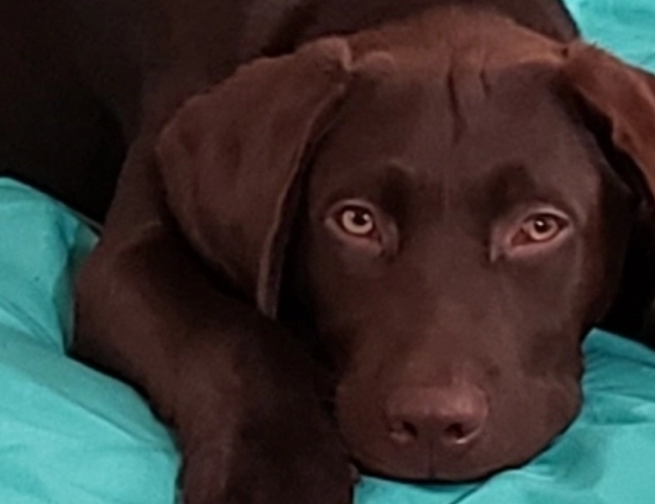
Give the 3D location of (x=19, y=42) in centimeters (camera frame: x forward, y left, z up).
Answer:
(213, 29, 20)

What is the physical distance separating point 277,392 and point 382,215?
146mm

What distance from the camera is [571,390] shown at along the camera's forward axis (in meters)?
1.56

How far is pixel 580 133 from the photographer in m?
1.60

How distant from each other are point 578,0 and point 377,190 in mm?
1082

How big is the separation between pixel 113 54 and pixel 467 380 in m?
0.68

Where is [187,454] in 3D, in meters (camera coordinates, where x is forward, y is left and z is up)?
(1.47, 0.09, -0.13)

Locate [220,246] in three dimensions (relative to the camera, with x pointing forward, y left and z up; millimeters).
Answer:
(1619, 77, 4)

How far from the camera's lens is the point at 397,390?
1446mm

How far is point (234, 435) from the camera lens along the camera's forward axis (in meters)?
1.44

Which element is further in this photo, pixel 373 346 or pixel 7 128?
pixel 7 128

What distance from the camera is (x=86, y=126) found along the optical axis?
6.86 ft

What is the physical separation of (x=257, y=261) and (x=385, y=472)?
207 millimetres

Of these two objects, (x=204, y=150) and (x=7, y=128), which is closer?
(x=204, y=150)

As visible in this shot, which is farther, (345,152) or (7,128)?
(7,128)

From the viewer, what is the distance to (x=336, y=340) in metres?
1.56

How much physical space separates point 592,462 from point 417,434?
0.13 metres

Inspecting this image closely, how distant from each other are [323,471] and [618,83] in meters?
0.38

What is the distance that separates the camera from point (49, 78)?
6.93 feet

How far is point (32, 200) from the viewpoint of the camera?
2.00 meters

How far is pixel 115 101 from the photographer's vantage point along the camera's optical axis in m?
2.03
